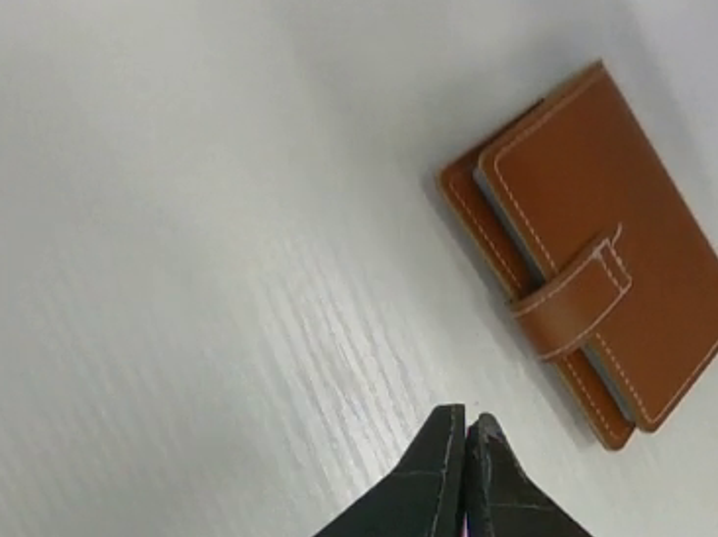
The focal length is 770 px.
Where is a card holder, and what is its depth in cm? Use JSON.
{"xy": [624, 298], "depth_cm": 23.9}
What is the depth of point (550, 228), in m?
0.226
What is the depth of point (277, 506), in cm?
19.9
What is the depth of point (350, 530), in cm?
8.7
